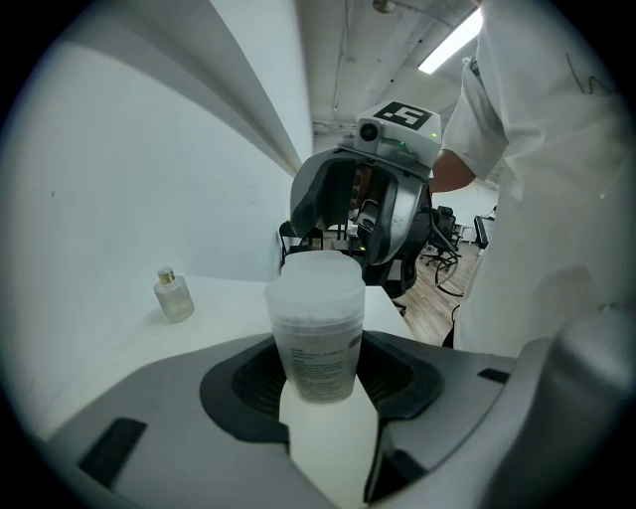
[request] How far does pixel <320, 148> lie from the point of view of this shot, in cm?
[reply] 379.8 cm.
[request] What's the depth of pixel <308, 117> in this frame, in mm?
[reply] 2151 mm.
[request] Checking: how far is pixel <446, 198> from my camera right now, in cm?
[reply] 402.6 cm.
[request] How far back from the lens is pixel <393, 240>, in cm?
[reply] 8.6 cm.
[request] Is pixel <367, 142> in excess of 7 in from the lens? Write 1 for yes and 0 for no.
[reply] 0
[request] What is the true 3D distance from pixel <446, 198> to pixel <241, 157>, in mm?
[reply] 5959 mm.
